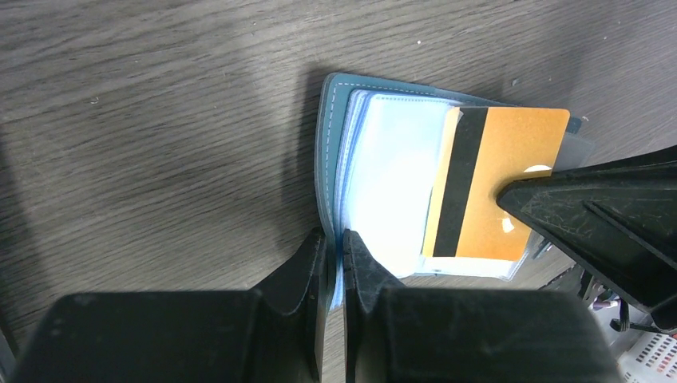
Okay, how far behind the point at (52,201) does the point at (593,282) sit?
Approx. 0.273 meters.
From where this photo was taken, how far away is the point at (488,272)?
Approx. 0.191 meters.
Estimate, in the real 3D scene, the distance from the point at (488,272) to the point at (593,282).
Approx. 0.272 meters.
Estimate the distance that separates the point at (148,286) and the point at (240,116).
Approx. 0.072 meters.
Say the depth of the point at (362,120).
Approx. 0.134 meters.
